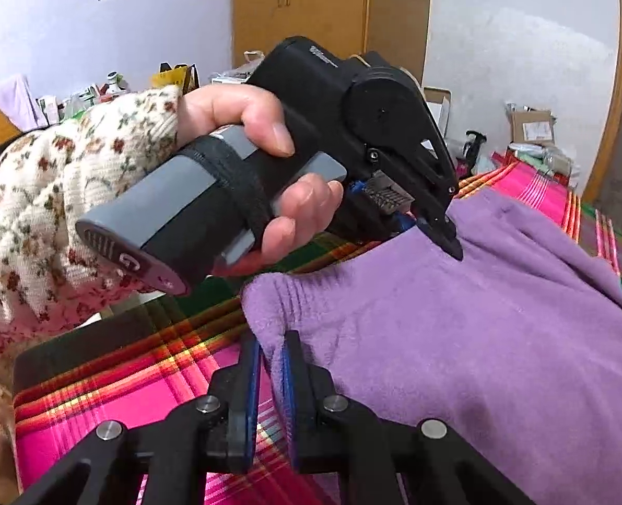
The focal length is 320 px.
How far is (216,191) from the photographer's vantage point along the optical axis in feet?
0.310

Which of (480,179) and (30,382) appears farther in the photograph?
(480,179)

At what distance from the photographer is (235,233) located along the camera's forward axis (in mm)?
101

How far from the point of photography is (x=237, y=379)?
0.295 feet

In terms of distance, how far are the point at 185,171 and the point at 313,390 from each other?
7.7 cm

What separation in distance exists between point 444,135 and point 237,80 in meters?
1.042

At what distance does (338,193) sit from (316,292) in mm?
61

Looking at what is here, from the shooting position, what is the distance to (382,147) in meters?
0.157

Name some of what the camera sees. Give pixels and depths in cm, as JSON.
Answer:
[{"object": "garment", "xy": [483, 360], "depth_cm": 15.3}]

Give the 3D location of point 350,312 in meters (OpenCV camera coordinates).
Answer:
(0.022, 0.033, 0.176)

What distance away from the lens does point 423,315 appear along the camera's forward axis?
17.8 centimetres

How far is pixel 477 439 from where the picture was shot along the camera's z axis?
0.118m

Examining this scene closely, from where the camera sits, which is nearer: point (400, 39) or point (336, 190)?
point (336, 190)

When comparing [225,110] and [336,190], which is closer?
[225,110]

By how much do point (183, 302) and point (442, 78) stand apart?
1.652m

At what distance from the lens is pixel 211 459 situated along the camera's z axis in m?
0.062

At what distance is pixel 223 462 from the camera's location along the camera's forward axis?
6.3cm

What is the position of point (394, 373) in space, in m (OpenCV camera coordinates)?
(0.042, 0.059, 0.148)
